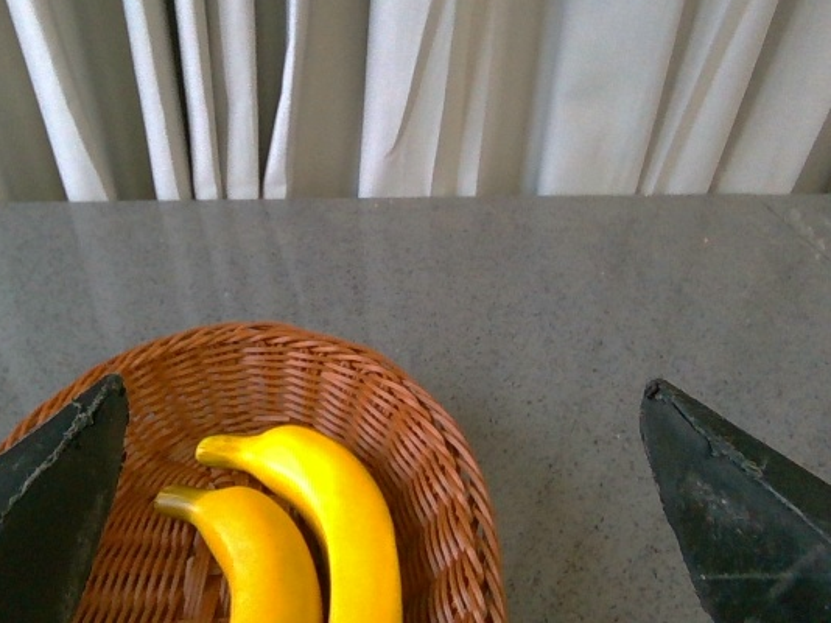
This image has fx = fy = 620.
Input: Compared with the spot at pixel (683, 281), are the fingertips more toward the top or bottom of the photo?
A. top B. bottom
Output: B
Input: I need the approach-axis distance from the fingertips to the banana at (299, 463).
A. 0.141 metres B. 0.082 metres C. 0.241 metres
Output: A
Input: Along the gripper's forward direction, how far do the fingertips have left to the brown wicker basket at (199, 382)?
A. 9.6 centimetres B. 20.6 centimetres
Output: B
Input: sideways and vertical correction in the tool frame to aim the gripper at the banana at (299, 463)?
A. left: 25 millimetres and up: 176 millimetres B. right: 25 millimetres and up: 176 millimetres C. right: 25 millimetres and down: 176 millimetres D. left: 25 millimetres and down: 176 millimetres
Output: D
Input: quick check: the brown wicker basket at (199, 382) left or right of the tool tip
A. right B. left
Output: B
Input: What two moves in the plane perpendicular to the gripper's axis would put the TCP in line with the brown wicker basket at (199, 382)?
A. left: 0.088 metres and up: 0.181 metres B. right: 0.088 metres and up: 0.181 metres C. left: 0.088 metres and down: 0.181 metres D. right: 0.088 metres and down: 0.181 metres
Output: C
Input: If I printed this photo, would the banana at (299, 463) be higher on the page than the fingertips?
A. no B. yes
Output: A
